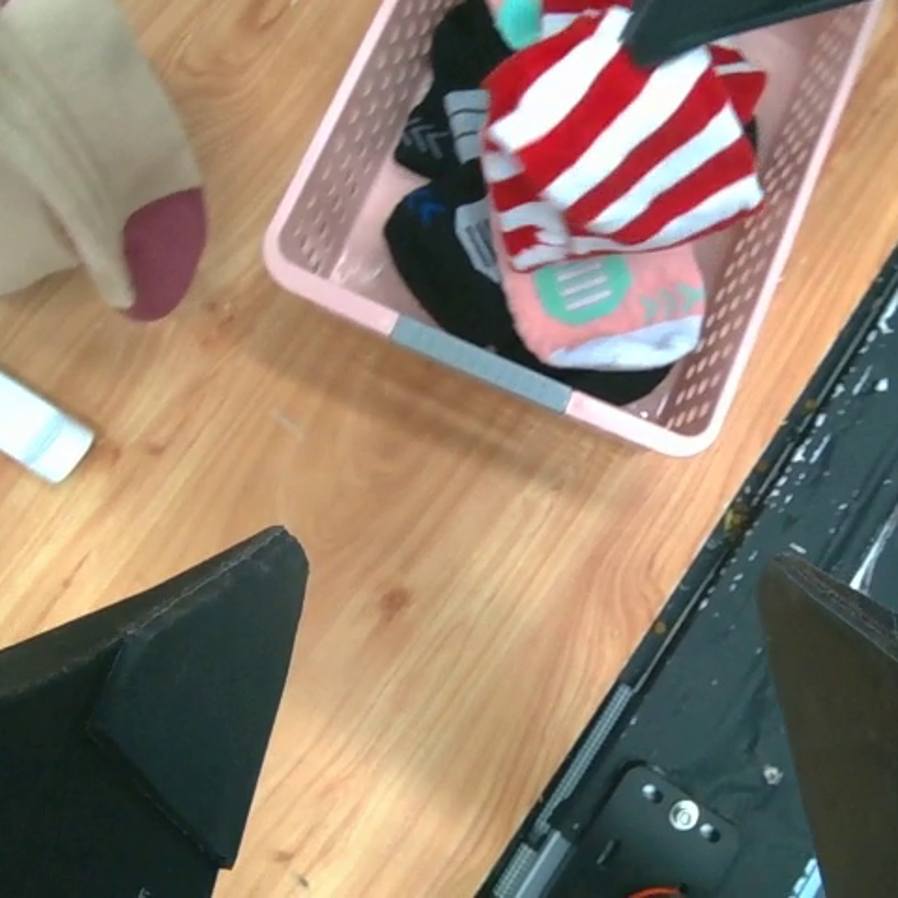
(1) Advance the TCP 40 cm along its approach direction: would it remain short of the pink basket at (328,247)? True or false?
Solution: false
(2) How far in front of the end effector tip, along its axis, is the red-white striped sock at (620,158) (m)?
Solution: 0.176 m
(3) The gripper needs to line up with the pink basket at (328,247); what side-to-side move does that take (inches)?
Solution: 4.0 in to the left
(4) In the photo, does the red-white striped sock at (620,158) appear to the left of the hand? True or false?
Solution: false
